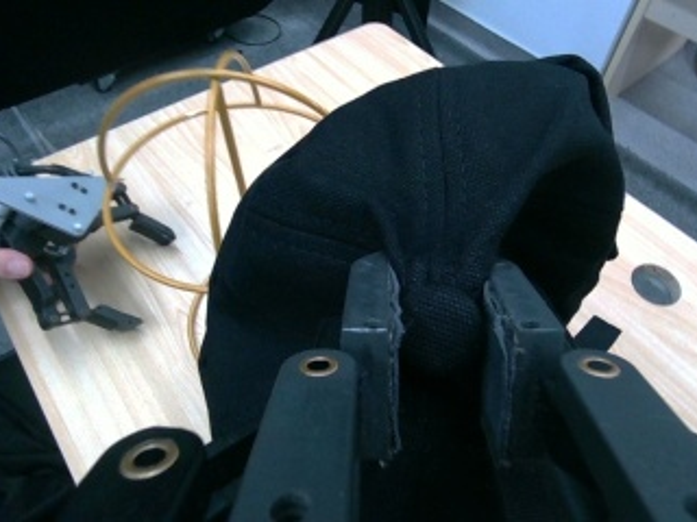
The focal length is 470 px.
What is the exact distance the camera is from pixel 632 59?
1.450 metres

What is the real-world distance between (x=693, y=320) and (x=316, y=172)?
472 mm

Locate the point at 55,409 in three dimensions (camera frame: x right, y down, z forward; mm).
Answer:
(-239, 123, 407)

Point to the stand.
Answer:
(212, 131)

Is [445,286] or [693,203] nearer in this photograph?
[445,286]

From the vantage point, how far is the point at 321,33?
1.598 metres

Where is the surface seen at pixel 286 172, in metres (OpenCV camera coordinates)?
(-0.015, -0.022, 0.121)

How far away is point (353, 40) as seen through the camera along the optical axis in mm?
707

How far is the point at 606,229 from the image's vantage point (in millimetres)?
147

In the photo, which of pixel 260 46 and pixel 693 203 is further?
pixel 260 46

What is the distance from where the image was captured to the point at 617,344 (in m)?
0.420

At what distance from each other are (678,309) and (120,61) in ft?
5.740

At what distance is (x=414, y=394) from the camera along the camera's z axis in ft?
0.322

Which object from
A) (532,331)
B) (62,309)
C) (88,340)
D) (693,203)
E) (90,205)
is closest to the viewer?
(532,331)

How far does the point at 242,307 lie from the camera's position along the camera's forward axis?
137 mm

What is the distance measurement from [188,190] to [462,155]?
0.479 m

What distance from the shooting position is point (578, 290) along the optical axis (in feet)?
0.538

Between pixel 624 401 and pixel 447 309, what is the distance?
0.124ft
